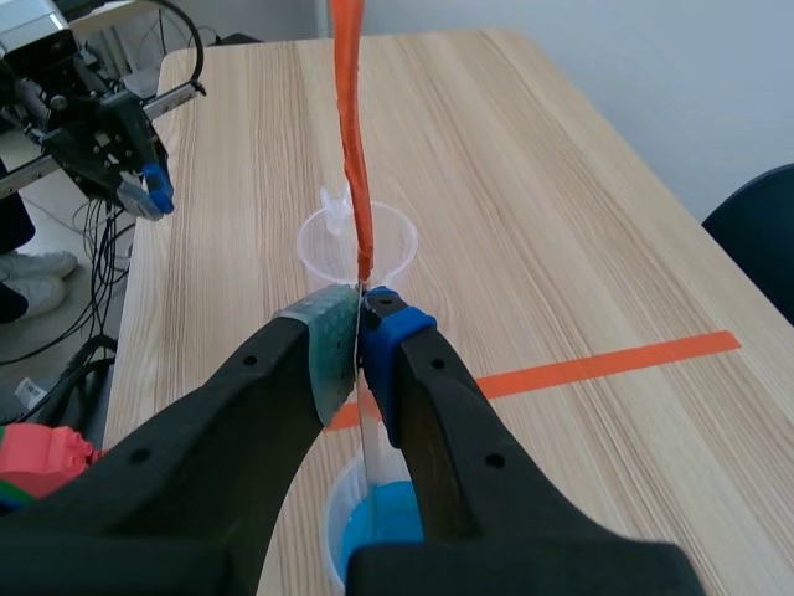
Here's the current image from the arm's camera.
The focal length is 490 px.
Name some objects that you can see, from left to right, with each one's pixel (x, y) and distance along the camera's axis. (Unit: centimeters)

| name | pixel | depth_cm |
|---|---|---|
| red plastic object | [37, 460] | 31.2 |
| clear plastic cup | [326, 243] | 41.4 |
| clear plastic cup | [349, 489] | 28.6 |
| orange tape strip | [536, 378] | 40.5 |
| black chair | [754, 226] | 54.4 |

